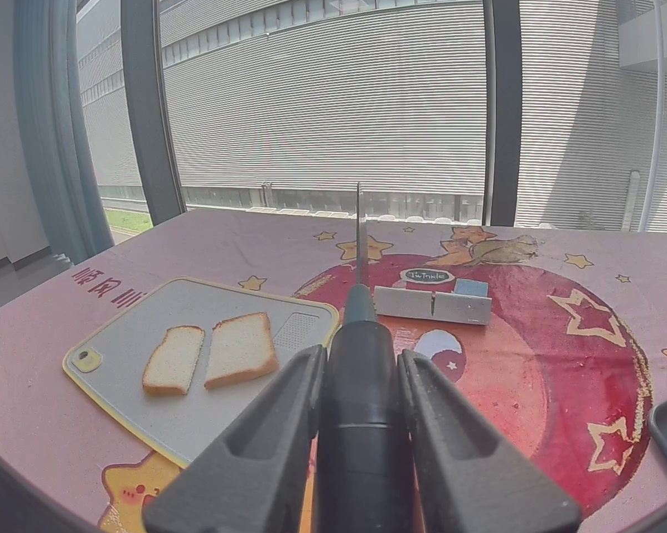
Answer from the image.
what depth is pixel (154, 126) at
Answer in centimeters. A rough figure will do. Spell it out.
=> one hundred fifteen centimetres
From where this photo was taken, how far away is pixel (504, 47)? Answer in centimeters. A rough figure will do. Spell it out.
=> forty-six centimetres
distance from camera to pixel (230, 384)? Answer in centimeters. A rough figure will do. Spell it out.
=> twenty-three centimetres
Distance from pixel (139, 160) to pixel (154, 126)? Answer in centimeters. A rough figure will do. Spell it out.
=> seventeen centimetres
